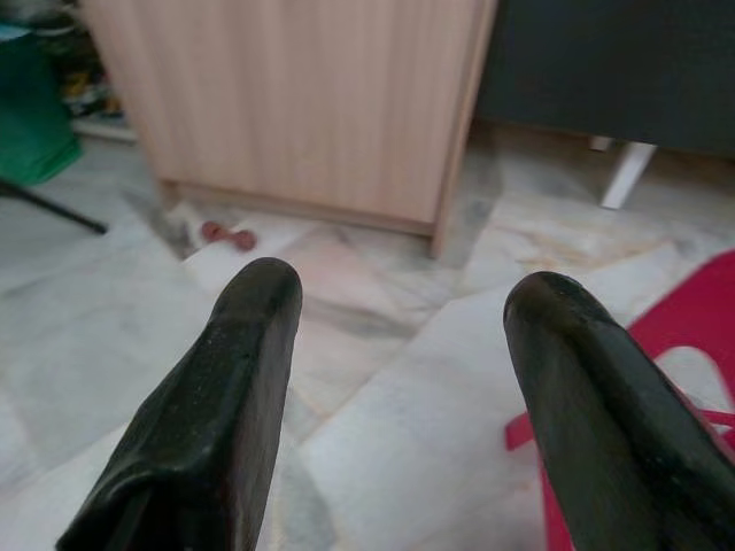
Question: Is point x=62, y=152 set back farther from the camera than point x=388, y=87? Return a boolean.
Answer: true

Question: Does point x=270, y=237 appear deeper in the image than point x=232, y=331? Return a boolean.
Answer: true

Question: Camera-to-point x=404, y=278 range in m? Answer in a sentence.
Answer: The estimated depth of point x=404, y=278 from the camera is 0.872 m.

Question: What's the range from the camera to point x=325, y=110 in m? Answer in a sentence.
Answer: Seen from the camera, point x=325, y=110 lies at a depth of 0.721 m.

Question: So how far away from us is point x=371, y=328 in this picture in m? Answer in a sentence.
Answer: The distance from the camera to point x=371, y=328 comes out to 0.795 m.

